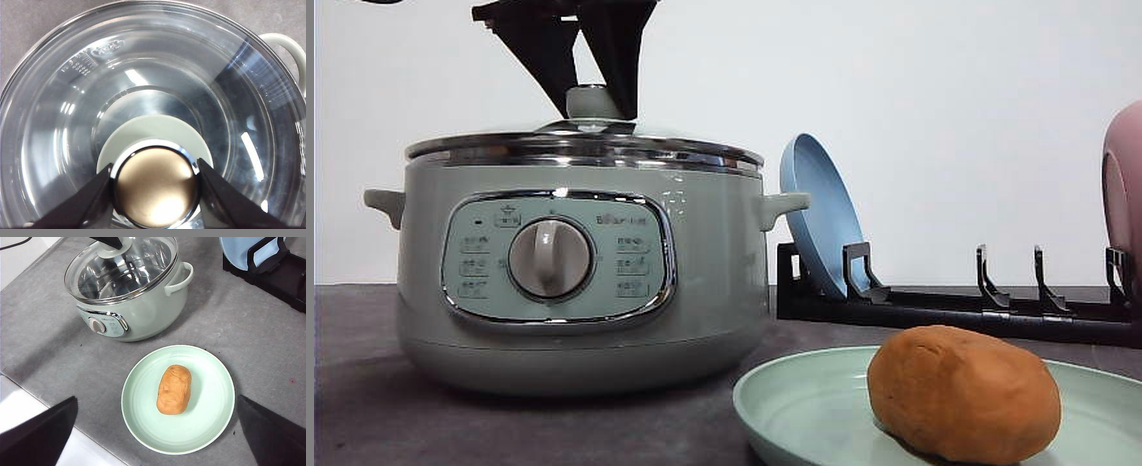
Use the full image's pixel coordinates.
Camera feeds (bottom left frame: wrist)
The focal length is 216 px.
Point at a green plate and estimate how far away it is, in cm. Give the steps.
Pixel: (144, 420)
Edges: (120, 399), (234, 399)
Size in the image = 234 − 120 = 114 px
True size ≈ 19.6 cm
Distance = focal length × true size / size in the image = 216 × 19.6 / 114 = 37.1 cm
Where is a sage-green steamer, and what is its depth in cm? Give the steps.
Pixel: (144, 318)
Edges: (80, 316), (178, 254)
Size in the image = √((178 − 80)² + (316 − 254)²) = 116 px
True size ≈ 22.5 cm
Distance = focal length × true size / size in the image = 216 × 22.5 / 116 = 41.9 cm
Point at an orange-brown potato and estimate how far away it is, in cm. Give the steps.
Pixel: (174, 388)
Edges: (171, 414), (178, 365)
Size in the image = √((178 − 171)² + (414 − 365)²) = 49 px
True size ≈ 8.6 cm
Distance = focal length × true size / size in the image = 216 × 8.6 / 49 = 37.9 cm
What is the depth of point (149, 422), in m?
0.380
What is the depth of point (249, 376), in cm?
38.6
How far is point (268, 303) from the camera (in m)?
0.461
